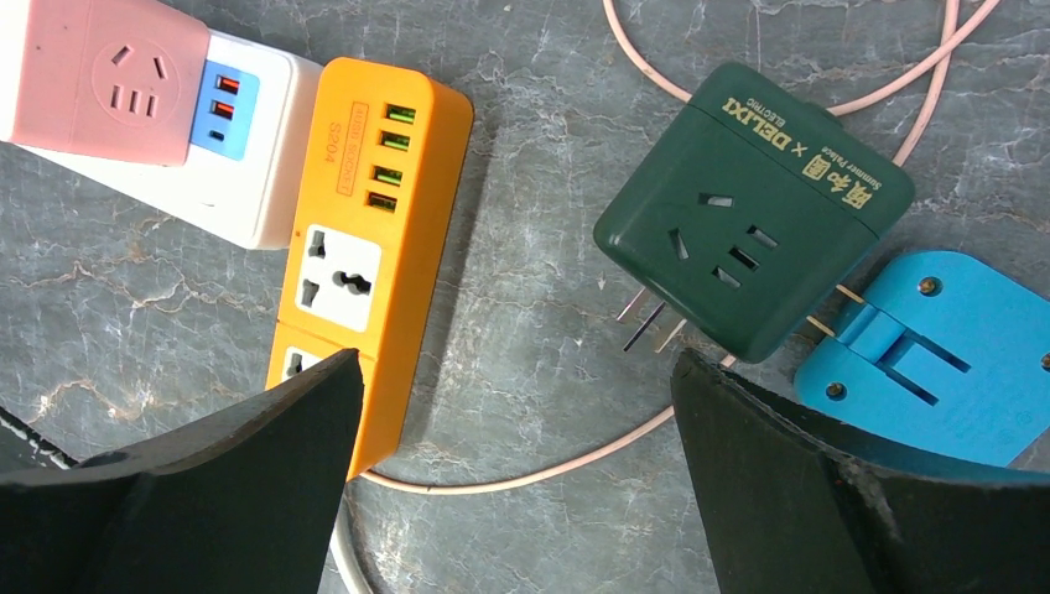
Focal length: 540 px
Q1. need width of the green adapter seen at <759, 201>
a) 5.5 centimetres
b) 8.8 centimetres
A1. a

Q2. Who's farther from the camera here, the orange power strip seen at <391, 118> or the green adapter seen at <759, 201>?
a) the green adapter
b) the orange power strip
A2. b

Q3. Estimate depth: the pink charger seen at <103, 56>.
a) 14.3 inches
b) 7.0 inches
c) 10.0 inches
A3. b

